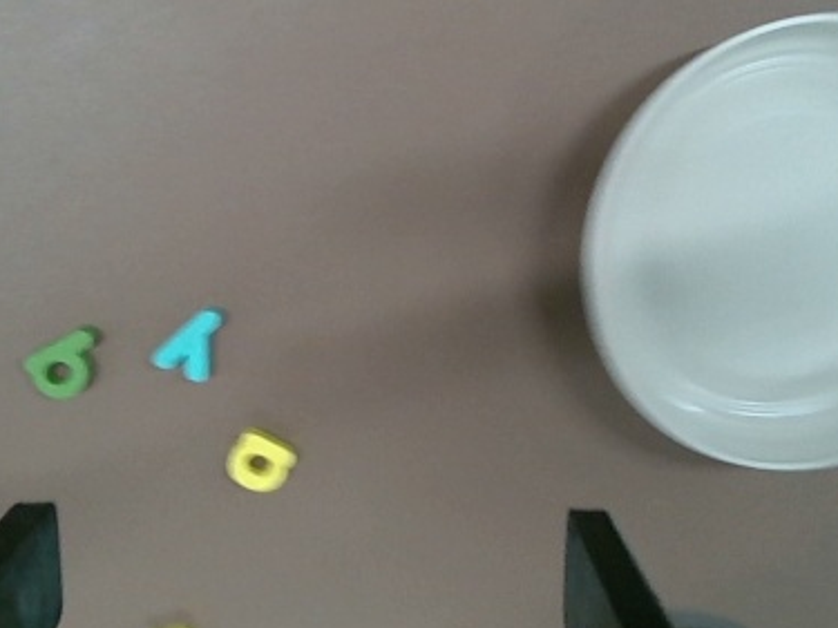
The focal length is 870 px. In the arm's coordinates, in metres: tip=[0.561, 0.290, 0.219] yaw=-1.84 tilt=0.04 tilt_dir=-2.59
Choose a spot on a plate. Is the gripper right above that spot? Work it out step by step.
Plate: pixel (814, 229)
Spot straight below the gripper: (331, 278)
Offset right in the image: about 0.215 m
Offset up in the image: about 0.020 m
Image right, in the arm's axes = (cos(yaw), sin(yaw)) = (cos(-1.84), sin(-1.84)) = (-0.266, -0.964)
Image up, in the arm's axes = (-sin(yaw), cos(yaw)) = (0.964, -0.266)
Move = offset right * image right + offset up * image up = 0.215 * (-0.266, -0.964) + 0.020 * (0.964, -0.266) = (-0.038, -0.213) m
Goal = tip + move = (0.561, 0.290) + (-0.038, -0.213) = (0.523, 0.077) m
Length of the move = sqrt((-0.038)^2 + (-0.213)^2) = 0.216 m
Lined up (within 0.02 m)? 0.216 >= 0.02, so no
